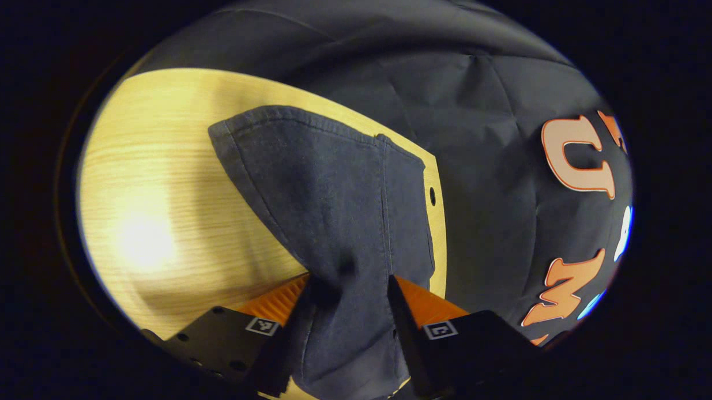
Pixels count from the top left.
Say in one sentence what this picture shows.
A gripper is positioned over a piece of dark, denim-like cloth lying on a light wooden surface.

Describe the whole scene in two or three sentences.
Seen through a round wide-angle lens, a dark piece of stitched cloth lies on a pale wood-grain surface with a bright reflection on it. Two gripper fingers with orange parts and square black-and-white markers reach in from the bottom. Beyond the surface is creased black sheeting with large decorative letters on it.

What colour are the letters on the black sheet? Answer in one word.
Orange

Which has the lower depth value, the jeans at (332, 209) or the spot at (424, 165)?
Comparing the jeans at (332, 209) and the spot at (424, 165), the smaller distance from the camera belongs to the jeans at (332, 209).

